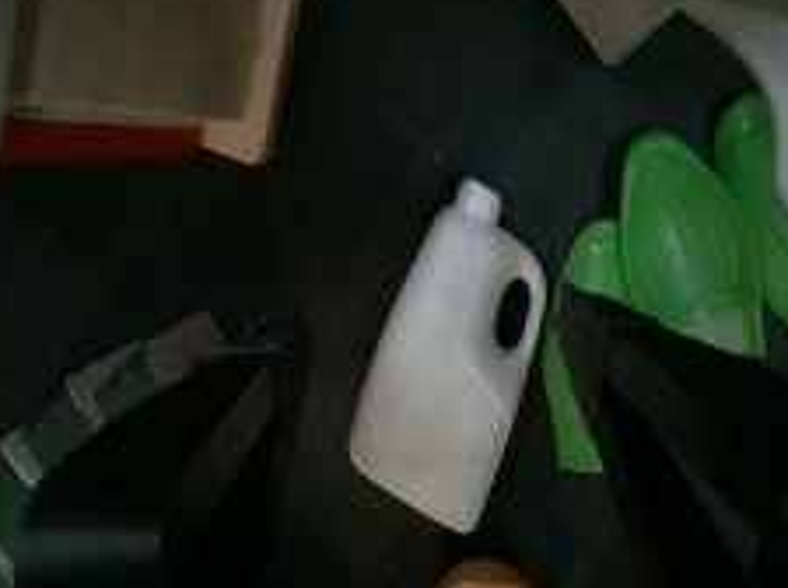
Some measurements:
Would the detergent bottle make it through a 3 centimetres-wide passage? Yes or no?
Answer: No.
